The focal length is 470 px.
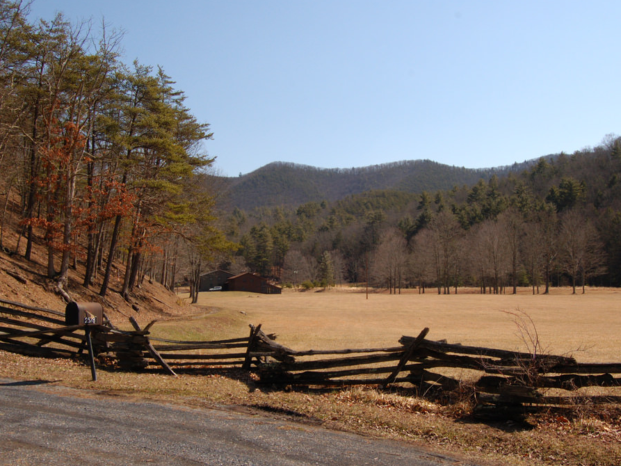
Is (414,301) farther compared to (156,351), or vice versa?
(414,301)

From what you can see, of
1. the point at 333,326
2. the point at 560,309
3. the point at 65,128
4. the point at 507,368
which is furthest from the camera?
the point at 560,309

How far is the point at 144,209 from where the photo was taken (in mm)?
28968

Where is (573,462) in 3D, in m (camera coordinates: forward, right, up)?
(5.93, 3.39, -2.96)

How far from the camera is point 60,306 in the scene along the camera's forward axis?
22.4 metres

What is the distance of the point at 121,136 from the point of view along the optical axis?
26.8 meters

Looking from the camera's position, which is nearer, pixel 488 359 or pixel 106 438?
pixel 106 438

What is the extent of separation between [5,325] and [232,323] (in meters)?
16.0

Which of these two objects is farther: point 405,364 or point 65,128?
point 65,128

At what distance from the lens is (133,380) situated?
10289 mm

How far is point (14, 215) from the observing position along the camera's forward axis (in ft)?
111

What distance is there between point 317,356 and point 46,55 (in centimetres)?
2041

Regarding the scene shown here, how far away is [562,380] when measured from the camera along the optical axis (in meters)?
7.93

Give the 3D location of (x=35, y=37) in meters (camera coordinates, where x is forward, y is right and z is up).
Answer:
(24.59, -14.12, 10.01)

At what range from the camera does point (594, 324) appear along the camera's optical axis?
30240mm

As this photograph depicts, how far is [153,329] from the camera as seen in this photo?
22.1 m

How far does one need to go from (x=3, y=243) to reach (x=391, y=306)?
124 feet

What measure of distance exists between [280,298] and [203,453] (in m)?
67.3

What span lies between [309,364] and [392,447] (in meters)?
3.68

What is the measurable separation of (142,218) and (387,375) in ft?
73.5

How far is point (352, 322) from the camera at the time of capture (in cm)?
3725

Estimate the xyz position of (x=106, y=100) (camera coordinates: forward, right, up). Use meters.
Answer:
(27.34, -11.67, 7.60)

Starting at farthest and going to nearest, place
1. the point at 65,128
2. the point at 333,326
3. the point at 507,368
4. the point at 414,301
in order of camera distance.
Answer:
1. the point at 414,301
2. the point at 333,326
3. the point at 65,128
4. the point at 507,368
